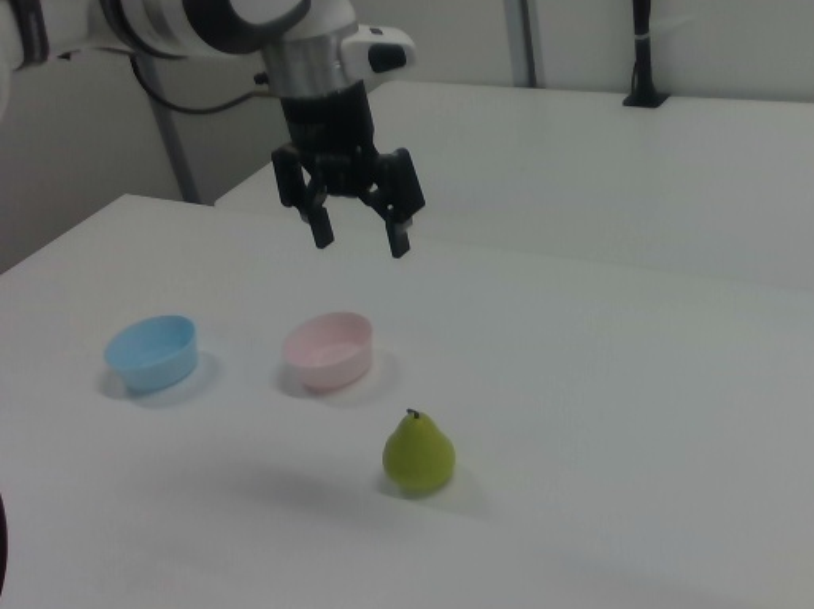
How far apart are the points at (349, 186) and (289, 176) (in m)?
0.078
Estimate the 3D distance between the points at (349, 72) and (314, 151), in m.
0.078
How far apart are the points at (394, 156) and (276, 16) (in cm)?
16.8
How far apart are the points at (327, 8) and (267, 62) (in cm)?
7.0
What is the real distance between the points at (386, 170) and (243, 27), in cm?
18.6
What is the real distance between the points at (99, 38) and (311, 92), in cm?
16.9
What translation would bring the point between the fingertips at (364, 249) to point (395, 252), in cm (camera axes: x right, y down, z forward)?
3.5, 0.5, -3.4
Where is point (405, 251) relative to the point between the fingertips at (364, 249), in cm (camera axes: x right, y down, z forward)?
4.4, 0.3, -3.4
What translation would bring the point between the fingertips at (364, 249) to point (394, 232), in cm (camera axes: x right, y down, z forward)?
3.4, -1.4, -4.3
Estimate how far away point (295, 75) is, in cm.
80.3
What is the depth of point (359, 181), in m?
0.871
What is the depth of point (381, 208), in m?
0.876
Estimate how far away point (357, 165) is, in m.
0.864
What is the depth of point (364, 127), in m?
0.852
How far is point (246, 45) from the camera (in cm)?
72.7
